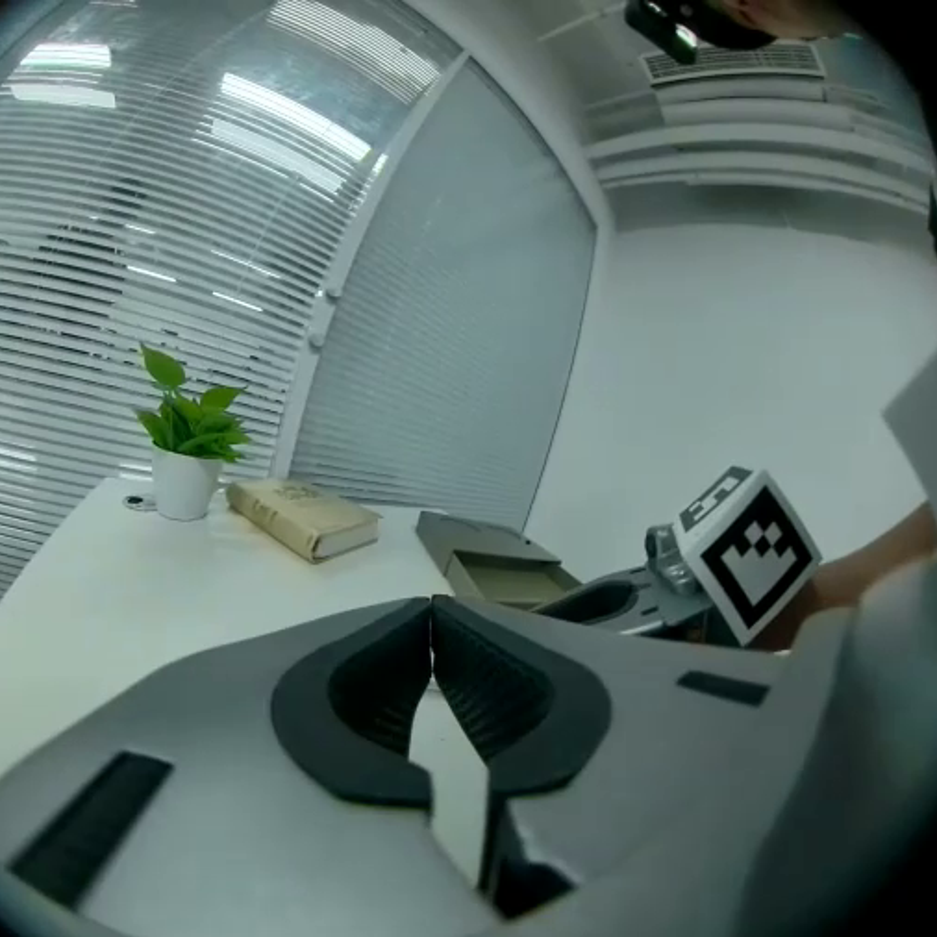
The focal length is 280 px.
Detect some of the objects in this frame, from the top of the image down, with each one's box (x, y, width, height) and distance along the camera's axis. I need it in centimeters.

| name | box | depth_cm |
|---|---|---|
| green potted plant | [137, 344, 111, 176] | 27.0 |
| beige book | [226, 480, 154, 83] | 34.9 |
| gray open box | [417, 511, 164, 98] | 43.8 |

